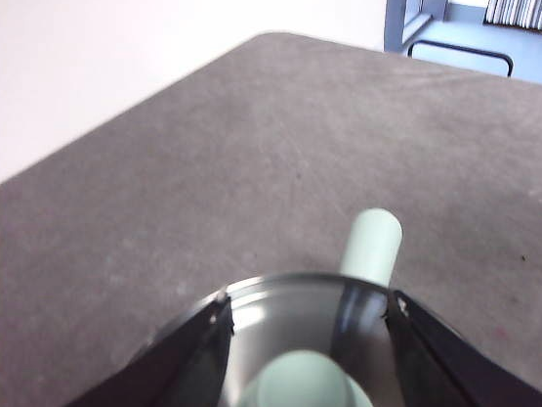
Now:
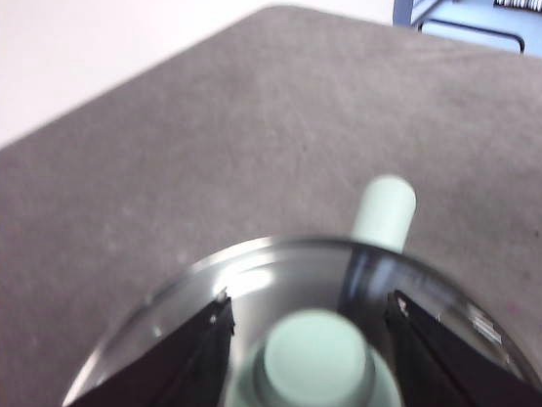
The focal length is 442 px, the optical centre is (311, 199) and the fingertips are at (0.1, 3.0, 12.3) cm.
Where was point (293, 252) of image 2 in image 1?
[287, 288]
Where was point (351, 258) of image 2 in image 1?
[342, 292]
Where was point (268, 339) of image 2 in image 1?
[260, 378]
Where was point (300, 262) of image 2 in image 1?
[292, 298]
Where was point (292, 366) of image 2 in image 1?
[281, 405]
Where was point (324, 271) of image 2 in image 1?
[315, 306]
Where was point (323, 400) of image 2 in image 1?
out of view
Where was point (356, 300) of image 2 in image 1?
[346, 333]
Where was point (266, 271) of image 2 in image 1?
[261, 305]
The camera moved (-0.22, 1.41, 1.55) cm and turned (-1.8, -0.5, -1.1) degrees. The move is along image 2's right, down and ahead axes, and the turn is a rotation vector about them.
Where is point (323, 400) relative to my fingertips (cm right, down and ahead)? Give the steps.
Same point in image 1: out of view, so can't triangulate
Estimated depth: about 10.8 cm
Right of the camera = (x - centre x) * depth / focal length = (323 - 311) * 10.8 / 442 = 0.3 cm
Down from the camera = (y - centre y) * depth / focal length = (400 - 199) * 10.8 / 442 = 4.9 cm
Offset = (right, down, depth) - fingertips = (0.3, 4.9, 10.8) - (0.1, 3.0, 12.3) = (0.2, 1.9, -1.5) cm
Is that point where the fingertips would close? maybe
